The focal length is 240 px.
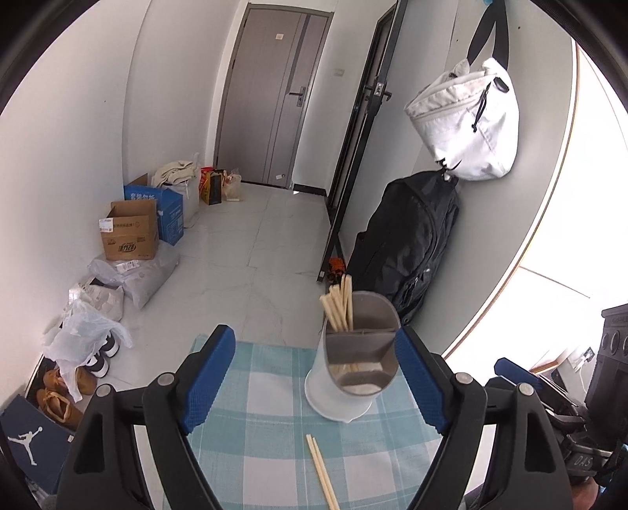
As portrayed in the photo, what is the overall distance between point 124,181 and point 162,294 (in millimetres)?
665

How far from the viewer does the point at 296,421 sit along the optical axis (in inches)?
12.33

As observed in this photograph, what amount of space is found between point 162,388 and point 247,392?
31.5 cm

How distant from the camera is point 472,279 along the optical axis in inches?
17.24

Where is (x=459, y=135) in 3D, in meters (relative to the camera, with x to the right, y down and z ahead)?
(0.262, -0.239, 0.329)

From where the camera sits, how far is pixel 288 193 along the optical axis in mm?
2363

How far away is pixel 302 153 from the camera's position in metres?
2.26

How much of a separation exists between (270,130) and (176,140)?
100.5cm

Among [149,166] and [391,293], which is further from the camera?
[149,166]

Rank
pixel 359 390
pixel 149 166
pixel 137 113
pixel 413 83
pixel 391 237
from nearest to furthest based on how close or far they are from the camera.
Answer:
1. pixel 359 390
2. pixel 391 237
3. pixel 413 83
4. pixel 137 113
5. pixel 149 166

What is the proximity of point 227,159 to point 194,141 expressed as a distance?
1.792ft

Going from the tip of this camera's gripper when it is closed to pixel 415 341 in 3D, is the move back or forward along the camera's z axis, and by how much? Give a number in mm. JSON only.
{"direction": "back", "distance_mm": 34}

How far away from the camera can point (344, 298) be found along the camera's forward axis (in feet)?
0.98

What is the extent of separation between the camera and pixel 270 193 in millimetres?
2242

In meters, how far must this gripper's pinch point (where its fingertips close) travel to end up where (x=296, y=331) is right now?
0.90

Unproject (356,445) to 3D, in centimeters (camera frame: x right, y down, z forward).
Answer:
(6.6, 27.0, 29.2)

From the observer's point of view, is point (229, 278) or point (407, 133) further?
point (229, 278)

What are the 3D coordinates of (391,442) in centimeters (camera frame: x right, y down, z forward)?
(12.5, 28.0, 30.0)

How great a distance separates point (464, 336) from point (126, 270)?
1.22m

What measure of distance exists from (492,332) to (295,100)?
2.38m

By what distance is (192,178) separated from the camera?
4.175 feet

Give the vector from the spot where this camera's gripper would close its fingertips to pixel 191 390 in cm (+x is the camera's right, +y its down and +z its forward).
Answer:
(-4.0, 0.6, -6.5)

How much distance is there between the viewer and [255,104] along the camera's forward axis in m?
1.92

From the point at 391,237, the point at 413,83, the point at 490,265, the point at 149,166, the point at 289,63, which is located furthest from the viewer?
the point at 289,63

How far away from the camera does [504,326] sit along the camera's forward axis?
17.93 inches

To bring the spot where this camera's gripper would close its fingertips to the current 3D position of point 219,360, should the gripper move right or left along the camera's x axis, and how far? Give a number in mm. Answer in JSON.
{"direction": "left", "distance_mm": 39}
